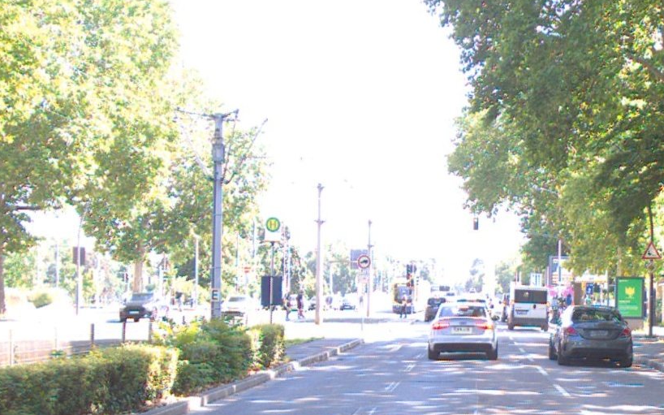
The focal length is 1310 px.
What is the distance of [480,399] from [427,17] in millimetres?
22536

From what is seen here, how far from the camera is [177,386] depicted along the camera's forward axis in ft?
65.2

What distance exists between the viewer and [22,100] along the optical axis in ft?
142

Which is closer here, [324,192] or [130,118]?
[130,118]

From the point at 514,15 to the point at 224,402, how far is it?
678 inches

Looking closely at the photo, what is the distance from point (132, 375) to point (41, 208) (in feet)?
148

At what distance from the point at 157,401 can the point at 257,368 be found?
863 cm

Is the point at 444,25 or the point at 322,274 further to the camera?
the point at 322,274

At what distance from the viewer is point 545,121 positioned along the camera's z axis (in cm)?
3991

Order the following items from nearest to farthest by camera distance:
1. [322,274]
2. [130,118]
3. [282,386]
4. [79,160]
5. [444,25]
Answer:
[282,386] → [444,25] → [79,160] → [130,118] → [322,274]

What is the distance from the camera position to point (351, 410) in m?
18.4

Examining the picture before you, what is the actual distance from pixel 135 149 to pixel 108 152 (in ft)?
18.0

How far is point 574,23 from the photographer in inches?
1337

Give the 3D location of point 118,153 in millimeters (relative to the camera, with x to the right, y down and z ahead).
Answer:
(-10486, -2491, 67329)

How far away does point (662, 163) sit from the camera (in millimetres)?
53543

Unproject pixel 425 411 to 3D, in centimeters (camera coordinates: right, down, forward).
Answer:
(129, 271, 1818)

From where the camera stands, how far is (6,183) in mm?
60011

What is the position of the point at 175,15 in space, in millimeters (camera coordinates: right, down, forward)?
(-7686, -9077, 67648)

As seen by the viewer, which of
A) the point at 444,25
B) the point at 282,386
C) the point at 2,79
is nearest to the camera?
the point at 282,386

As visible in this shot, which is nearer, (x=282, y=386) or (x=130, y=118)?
(x=282, y=386)

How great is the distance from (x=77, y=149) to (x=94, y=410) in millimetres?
50707

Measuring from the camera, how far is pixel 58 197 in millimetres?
61332

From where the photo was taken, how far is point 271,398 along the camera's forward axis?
2151cm
